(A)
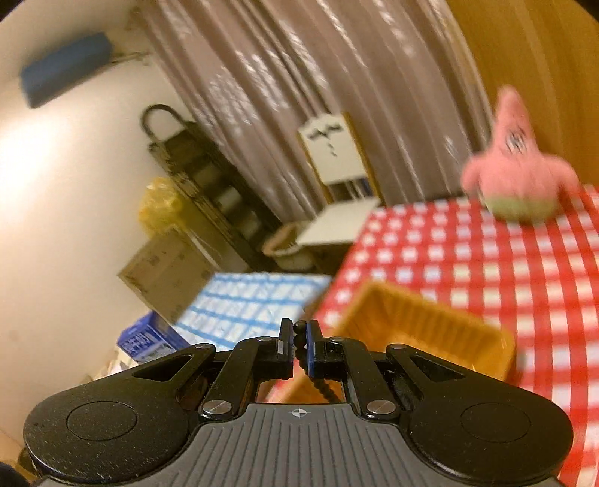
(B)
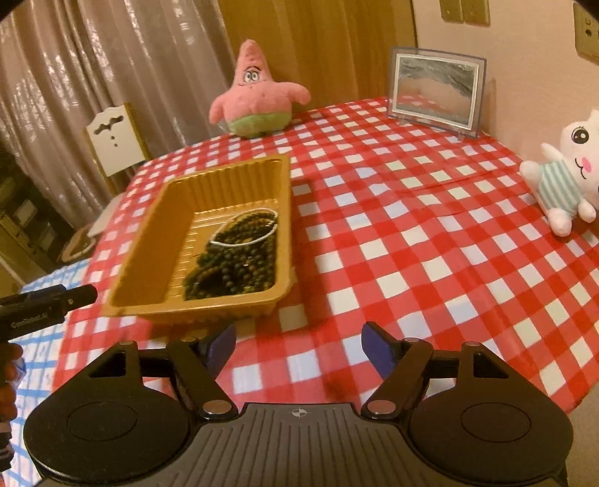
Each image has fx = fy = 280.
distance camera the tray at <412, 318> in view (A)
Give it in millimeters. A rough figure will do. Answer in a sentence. In camera coordinates, the tray at <412, 318> in view (A) has a depth of 333 millimeters.
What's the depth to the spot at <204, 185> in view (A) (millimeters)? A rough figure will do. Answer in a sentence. The spot at <204, 185> in view (A) has a depth from the camera of 2031 millimeters.
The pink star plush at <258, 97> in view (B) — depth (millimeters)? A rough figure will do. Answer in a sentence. The pink star plush at <258, 97> in view (B) is at a depth of 547 millimeters.
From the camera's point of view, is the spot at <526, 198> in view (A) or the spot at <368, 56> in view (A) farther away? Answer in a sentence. Comparing the spot at <526, 198> in view (A) and the spot at <368, 56> in view (A), the more distant object is the spot at <368, 56> in view (A).
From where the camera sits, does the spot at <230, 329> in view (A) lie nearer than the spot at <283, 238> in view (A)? yep
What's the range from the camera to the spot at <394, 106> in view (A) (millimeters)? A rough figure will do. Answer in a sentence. The photo places the spot at <394, 106> in view (A) at a depth of 1223 millimeters.
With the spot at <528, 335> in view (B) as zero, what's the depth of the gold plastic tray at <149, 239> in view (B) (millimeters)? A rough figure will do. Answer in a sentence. The depth of the gold plastic tray at <149, 239> in view (B) exceeds that of the spot at <528, 335> in view (B) by 149 millimeters.
